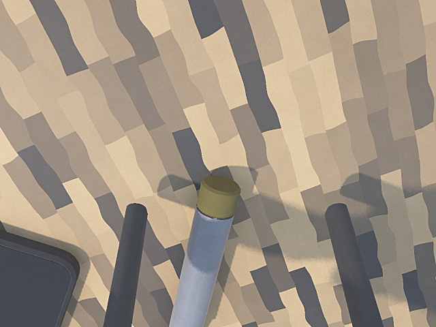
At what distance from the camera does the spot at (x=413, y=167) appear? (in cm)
14.2 cm.
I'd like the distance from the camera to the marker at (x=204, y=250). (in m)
0.135 m.
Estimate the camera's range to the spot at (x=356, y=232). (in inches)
I'd estimate 6.0 in.
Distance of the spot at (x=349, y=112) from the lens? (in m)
I'd say 0.132 m.
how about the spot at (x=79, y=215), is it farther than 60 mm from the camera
Yes
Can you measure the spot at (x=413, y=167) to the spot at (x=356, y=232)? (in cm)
approx 3.8 cm
